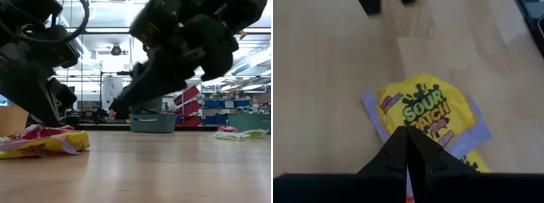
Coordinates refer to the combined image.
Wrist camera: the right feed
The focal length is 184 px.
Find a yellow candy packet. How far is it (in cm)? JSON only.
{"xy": [431, 122], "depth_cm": 13.6}
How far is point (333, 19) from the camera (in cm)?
16.1
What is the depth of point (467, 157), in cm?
13.7
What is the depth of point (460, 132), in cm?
14.0
